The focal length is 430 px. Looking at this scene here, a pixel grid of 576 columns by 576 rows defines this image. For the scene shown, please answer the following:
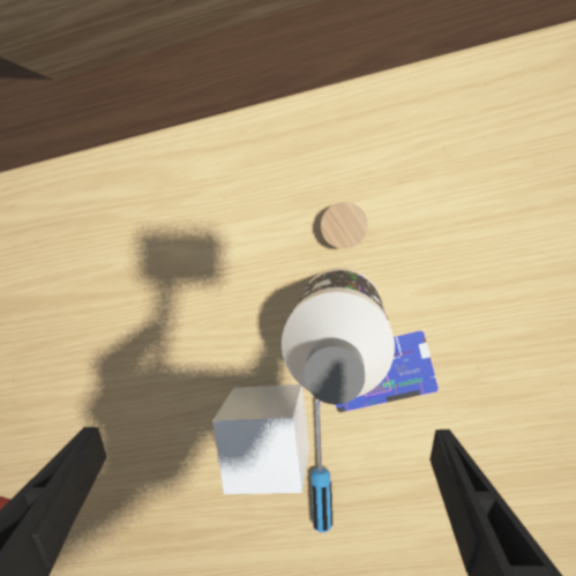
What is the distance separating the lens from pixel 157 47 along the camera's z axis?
0.958 meters

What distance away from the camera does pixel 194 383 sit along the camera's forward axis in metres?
0.379

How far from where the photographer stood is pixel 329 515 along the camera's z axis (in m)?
0.369

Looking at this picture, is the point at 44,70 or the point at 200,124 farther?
the point at 44,70

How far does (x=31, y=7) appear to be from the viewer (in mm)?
719

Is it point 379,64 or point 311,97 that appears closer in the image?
point 311,97

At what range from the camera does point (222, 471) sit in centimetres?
32.3

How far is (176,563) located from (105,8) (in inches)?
34.23

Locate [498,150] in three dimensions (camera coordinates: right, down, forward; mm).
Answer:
(154, -100, 309)

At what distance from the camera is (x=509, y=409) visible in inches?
13.51

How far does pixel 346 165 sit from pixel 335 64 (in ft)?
2.340

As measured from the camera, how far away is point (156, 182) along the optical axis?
350mm

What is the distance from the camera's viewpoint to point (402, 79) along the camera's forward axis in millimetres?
309

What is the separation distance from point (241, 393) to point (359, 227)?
0.552 ft

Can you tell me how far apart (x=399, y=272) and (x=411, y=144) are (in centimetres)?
9.7

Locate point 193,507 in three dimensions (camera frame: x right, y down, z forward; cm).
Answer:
(-8.8, 20.6, 40.3)
